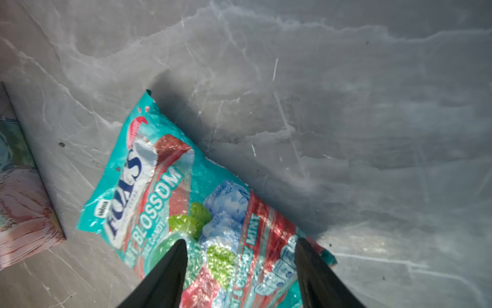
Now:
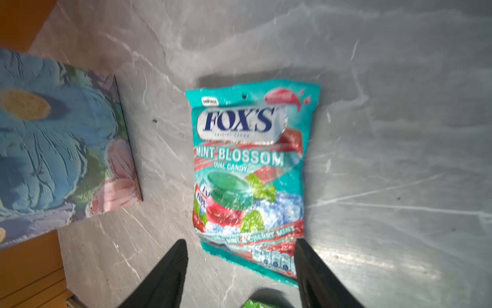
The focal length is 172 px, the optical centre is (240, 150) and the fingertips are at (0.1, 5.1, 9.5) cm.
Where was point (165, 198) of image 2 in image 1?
[90, 237]
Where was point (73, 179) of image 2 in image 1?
out of view
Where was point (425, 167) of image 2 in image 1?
[354, 212]
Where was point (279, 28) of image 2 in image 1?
[188, 34]
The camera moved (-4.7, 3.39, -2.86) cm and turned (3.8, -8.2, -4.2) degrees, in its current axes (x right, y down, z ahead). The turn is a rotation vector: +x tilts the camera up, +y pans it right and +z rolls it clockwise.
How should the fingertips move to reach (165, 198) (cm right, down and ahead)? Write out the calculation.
Match in image 1: (90, 237)
Lens distortion: small
With the camera's turn undone = (90, 237) rotated by (-3.8, 8.2, 4.2) degrees = (119, 232)
Parallax in x = 119 − 165 = -46 px
Pixels from centre = 119 − 240 = -121 px
Depth = (focal length × move right − pixels from centre × move ahead) / parallax = (172 × (-4.7) − (-121) × (-2.86)) / (-46) = (-808.4 − 346.06) / (-46) = -1154.46 / (-46) = 25.1 cm
Right of the camera ≈ -10.9 cm
Down from the camera ≈ 6.5 cm
From the fingertips = (right, down, depth) − fingertips = (-10.9, 6.5, 25.1) − (0.1, 5.1, 9.5) = (-11.0, 1.4, 15.6) cm
Between the fingers? no
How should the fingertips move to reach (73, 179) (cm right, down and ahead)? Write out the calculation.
Match in image 1: out of view, so can't triangulate
Estimated depth ≈ 20.5 cm
Right of the camera ≈ -19.9 cm
Down from the camera ≈ 3.2 cm
From the fingertips = (right, down, depth) − fingertips = (-19.9, 3.2, 20.5) − (0.1, 5.1, 9.5) = (-20.0, -1.9, 11.0) cm
Between the fingers? no
